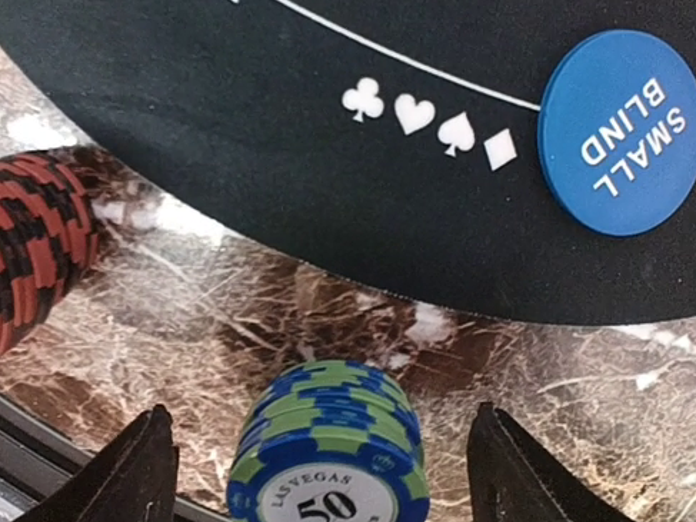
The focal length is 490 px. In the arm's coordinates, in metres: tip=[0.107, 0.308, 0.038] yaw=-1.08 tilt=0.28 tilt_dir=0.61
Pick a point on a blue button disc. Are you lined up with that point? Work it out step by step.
Blue button disc: pixel (622, 123)
Spot straight below the gripper: (323, 438)
Offset right in the image ~ 0.069 m
Offset up in the image ~ 0.065 m
Image right, in the arm's axes = (cos(yaw), sin(yaw)) = (cos(-1.08), sin(-1.08)) = (0.471, -0.882)
Image up, in the arm's axes = (-sin(yaw), cos(yaw)) = (0.882, 0.471)
Move = offset right * image right + offset up * image up = 0.069 * (0.471, -0.882) + 0.065 * (0.882, 0.471) = (0.090, -0.030) m
New position = tip + move = (0.107, 0.308) + (0.090, -0.030) = (0.197, 0.278) m
Length of the move = sqrt(0.090**2 + (-0.030)**2) = 0.095 m
Lined up (within 0.02 m)? 0.095 >= 0.02, so no
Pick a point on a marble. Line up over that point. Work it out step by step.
Marble: pixel (669, 416)
Spot straight below the gripper: (323, 438)
Offset right in the image ~ 0.111 m
Offset up in the image ~ -0.025 m, after correcting for the viewing angle (in raw pixels, the point is above the landing spot)
Image right, in the arm's axes = (cos(yaw), sin(yaw)) = (cos(-1.08), sin(-1.08)) = (0.471, -0.882)
Image up, in the arm's axes = (-sin(yaw), cos(yaw)) = (0.882, 0.471)
Move = offset right * image right + offset up * image up = 0.111 * (0.471, -0.882) + (-0.025) * (0.882, 0.471) = (0.030, -0.110) m
New position = tip + move = (0.107, 0.308) + (0.030, -0.110) = (0.137, 0.198) m
Length of the move = sqrt(0.030**2 + (-0.110)**2) = 0.114 m
Lined up to begin with (within 0.02 m)? 0.114 >= 0.02, so no
